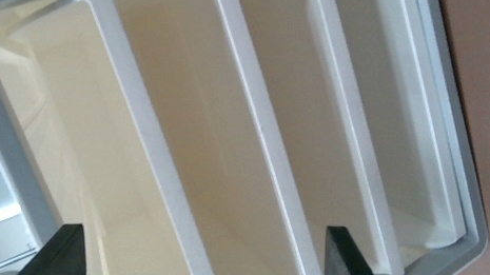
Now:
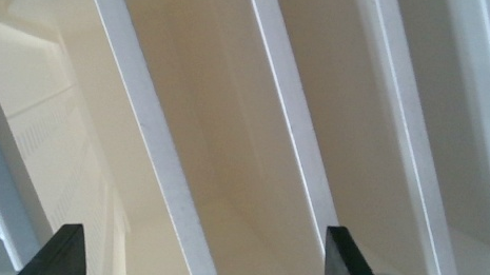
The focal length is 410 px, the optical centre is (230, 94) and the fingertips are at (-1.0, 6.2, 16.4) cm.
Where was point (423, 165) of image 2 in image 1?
[366, 155]
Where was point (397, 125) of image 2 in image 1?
[345, 123]
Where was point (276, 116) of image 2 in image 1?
[245, 119]
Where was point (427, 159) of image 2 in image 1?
[369, 150]
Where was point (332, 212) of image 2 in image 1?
[297, 200]
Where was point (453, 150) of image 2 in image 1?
[391, 141]
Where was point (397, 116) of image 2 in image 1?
[344, 115]
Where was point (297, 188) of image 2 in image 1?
[267, 182]
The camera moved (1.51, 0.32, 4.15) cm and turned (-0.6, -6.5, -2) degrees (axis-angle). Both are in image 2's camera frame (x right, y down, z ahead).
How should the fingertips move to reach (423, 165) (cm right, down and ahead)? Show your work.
Same point in image 1: (366, 155)
Lens distortion: small
Corrected for the turn = (366, 155) rotated by (0.6, 6.5, 2) degrees = (417, 159)
Shift in x = 417 − 423 = -6 px, too small to triangulate
Depth ≈ 22.6 cm
Right of the camera = (x − centre x) × depth / focal length = (423 − 230) × 22.6 / 410 = 10.6 cm
Down from the camera = (y − centre y) × depth / focal length = (165 − 94) × 22.6 / 410 = 3.9 cm
From the fingertips = (right, down, depth) − fingertips = (10.6, 3.9, 22.6) − (-1.0, 6.2, 16.4) = (11.6, -2.3, 6.2) cm
Between the fingers? no
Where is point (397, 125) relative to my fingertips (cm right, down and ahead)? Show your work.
Same point in image 1: (345, 123)
Lens distortion: small
Corrected for the turn = (345, 123) rotated by (0.6, 6.5, 2) degrees = (396, 125)
Shift in x = 396 − 397 = -1 px, too small to triangulate
Depth ≈ 23.0 cm
Right of the camera = (x − centre x) × depth / focal length = (397 − 230) × 23.0 / 410 = 9.4 cm
Down from the camera = (y − centre y) × depth / focal length = (125 − 94) × 23.0 / 410 = 1.7 cm
From the fingertips = (right, down, depth) − fingertips = (9.4, 1.7, 23.0) − (-1.0, 6.2, 16.4) = (10.4, -4.5, 6.6) cm
Between the fingers? no
